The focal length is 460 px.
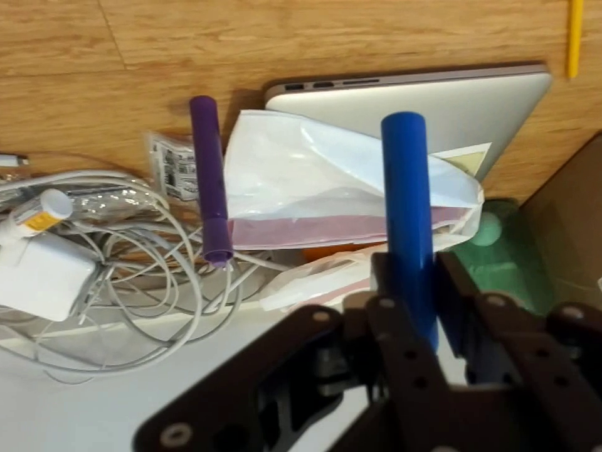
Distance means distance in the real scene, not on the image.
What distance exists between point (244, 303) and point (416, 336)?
449mm

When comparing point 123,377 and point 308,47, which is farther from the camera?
point 123,377

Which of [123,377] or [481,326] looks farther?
[123,377]

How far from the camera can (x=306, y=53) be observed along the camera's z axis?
291 mm

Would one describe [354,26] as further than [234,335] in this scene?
No

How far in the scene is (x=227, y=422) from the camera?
0.282 feet

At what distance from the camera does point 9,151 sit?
1.096ft

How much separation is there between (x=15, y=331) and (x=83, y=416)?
11.3cm

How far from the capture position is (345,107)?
32.0cm

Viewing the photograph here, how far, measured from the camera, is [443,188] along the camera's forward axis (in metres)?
0.38

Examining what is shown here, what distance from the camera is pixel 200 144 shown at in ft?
0.98

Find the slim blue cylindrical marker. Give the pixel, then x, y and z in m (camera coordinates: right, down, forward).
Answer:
(408, 201), at (0.038, -0.009, 0.160)

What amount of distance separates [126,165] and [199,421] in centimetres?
31.6

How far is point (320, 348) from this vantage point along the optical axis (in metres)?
0.11

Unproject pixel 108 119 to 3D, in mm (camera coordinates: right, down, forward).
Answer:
(-128, -71, 319)

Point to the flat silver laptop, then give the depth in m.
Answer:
[459, 113], 0.349 m

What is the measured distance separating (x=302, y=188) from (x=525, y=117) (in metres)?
0.20

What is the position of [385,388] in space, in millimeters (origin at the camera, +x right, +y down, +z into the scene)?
(17, 32, 90)

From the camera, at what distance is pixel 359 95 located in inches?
12.28
